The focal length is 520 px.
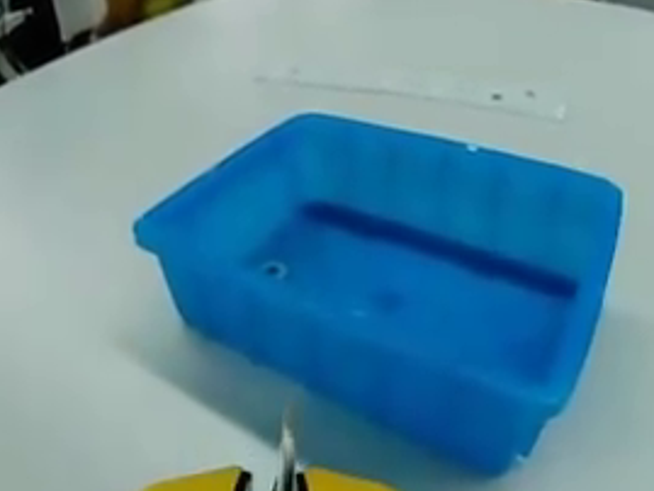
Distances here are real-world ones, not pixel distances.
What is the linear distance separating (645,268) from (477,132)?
6.48 inches

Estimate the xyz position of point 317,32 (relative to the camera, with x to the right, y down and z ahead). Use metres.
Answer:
(-0.008, -0.267, 0.609)

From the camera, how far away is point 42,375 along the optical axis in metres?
0.20

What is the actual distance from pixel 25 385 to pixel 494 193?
8.92 inches

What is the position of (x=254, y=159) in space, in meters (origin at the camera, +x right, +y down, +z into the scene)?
(-0.034, -0.041, 0.238)

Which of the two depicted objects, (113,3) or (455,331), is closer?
(455,331)

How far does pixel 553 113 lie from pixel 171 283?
318 mm

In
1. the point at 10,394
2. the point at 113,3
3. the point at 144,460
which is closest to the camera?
the point at 144,460

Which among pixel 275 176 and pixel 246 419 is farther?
pixel 275 176

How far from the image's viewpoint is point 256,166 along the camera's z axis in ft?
0.79

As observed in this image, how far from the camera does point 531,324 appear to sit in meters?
0.20

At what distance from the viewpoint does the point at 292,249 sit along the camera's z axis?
255 mm

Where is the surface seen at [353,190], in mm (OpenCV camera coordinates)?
(14, -28, 264)

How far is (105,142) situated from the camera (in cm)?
39.7

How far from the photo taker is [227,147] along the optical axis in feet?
1.20

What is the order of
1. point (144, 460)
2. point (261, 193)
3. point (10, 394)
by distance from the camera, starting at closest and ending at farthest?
point (144, 460)
point (10, 394)
point (261, 193)

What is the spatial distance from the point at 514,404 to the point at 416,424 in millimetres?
44

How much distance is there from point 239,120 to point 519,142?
21.7 cm

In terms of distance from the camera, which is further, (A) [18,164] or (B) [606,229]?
(A) [18,164]

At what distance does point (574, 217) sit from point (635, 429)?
0.300 feet

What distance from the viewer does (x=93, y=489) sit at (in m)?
0.16

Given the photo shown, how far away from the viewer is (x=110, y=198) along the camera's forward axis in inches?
12.65

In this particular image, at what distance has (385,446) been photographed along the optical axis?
0.17m
